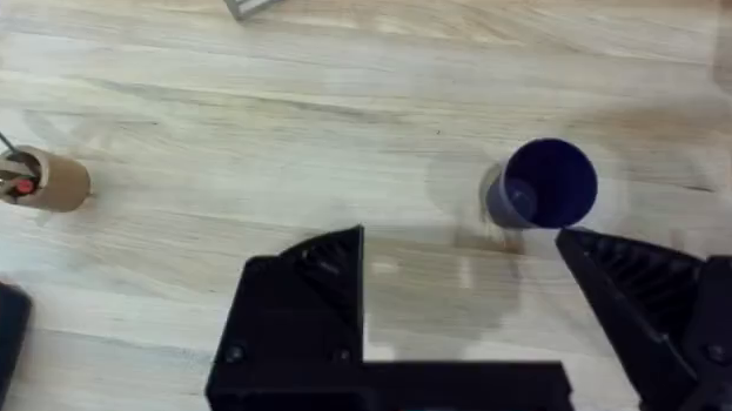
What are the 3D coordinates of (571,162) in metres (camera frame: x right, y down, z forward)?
(0.175, -0.036, 0.365)

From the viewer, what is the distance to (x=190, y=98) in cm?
48.0

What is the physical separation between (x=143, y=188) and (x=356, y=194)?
0.231 m

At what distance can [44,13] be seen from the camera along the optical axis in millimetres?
504

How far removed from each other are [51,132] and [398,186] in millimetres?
392

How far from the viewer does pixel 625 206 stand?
0.445m

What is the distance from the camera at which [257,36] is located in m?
0.491

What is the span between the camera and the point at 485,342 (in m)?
0.427

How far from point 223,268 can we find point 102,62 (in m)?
0.278

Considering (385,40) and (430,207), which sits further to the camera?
(385,40)

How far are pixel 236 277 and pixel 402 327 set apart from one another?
17.9 cm

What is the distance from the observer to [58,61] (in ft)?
1.615

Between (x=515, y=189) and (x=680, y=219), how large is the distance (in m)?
0.171

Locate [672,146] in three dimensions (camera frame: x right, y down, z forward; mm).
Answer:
(324, -63, 454)

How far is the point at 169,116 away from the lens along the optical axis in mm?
477

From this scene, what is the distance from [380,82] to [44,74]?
0.384 m

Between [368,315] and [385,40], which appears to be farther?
[385,40]

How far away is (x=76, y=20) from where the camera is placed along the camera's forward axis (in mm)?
501

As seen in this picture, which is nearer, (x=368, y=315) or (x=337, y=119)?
(x=368, y=315)

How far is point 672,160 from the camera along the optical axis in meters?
0.452

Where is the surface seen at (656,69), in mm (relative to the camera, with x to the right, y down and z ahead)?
(316, -148, 469)
